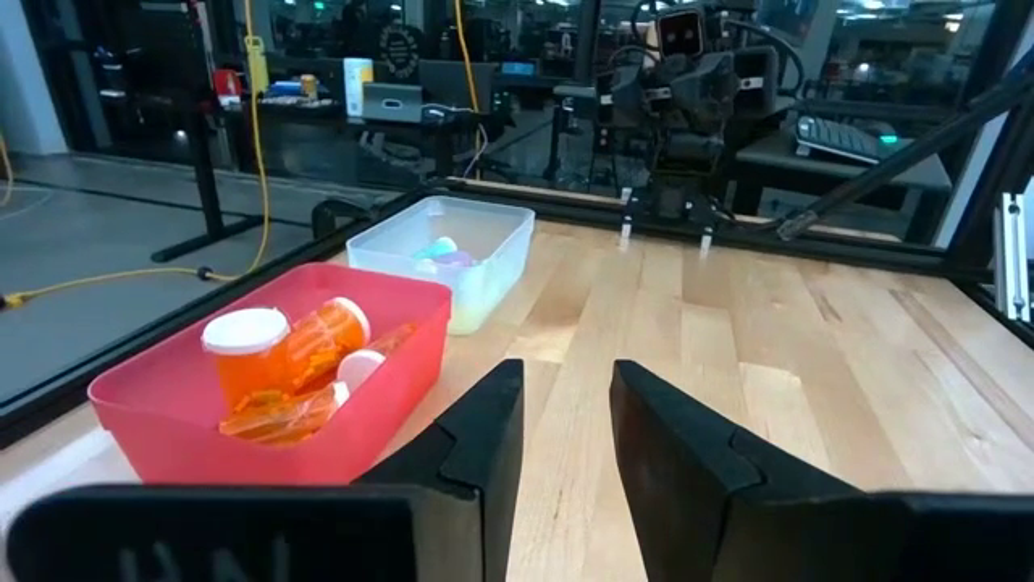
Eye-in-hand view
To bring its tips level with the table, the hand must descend 0.170 m.
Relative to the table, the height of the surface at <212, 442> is 0.059 m.
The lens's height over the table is 0.234 m.
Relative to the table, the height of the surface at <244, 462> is 0.051 m.
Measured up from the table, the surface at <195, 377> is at 0.036 m.
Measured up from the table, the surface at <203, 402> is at 0.019 m.
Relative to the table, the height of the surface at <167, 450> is 0.043 m.
